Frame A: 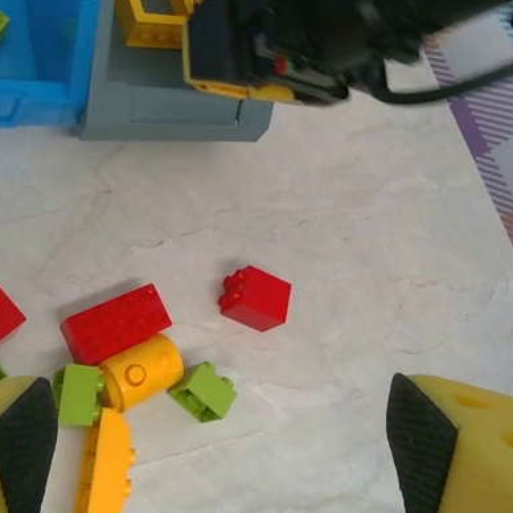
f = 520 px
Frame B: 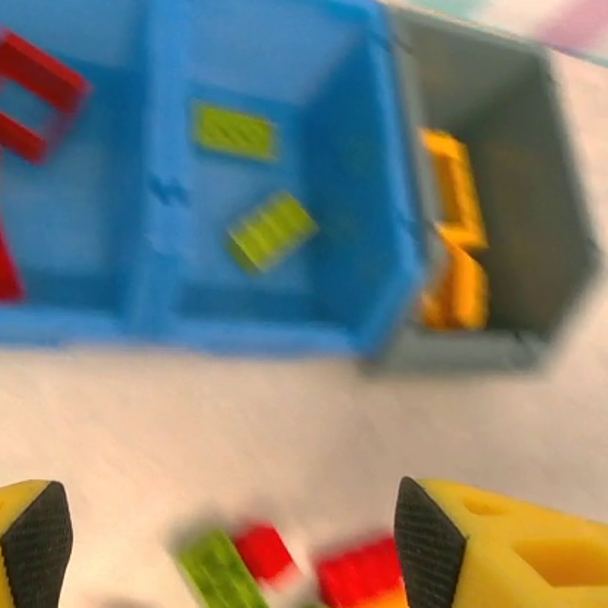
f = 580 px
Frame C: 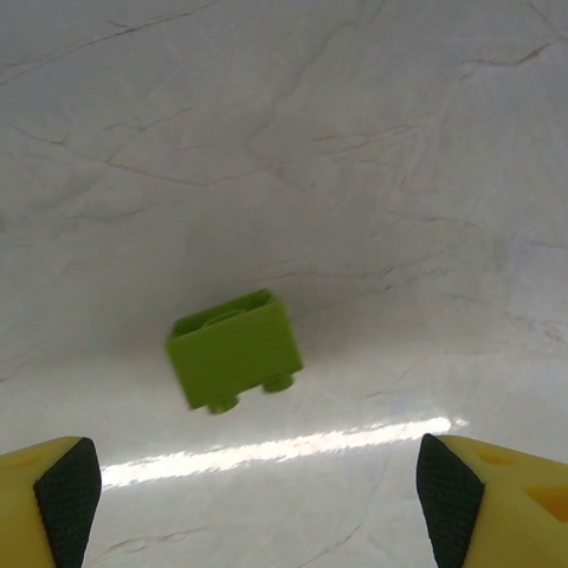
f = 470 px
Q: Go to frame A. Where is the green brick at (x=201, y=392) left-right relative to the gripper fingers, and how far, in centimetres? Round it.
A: 1 cm left
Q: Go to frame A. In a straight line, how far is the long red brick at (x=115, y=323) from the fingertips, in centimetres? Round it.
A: 24 cm
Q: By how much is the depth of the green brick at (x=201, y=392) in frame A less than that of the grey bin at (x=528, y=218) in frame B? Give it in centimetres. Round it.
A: 12 cm
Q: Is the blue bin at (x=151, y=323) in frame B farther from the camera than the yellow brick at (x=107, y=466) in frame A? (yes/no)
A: yes
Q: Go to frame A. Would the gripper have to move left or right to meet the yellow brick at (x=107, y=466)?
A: left
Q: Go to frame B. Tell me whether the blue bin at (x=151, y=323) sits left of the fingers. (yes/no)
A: yes
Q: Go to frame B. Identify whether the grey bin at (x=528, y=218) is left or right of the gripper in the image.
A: right
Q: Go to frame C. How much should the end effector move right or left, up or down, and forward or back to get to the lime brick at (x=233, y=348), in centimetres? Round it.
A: 1 cm left / 1 cm up / 3 cm forward
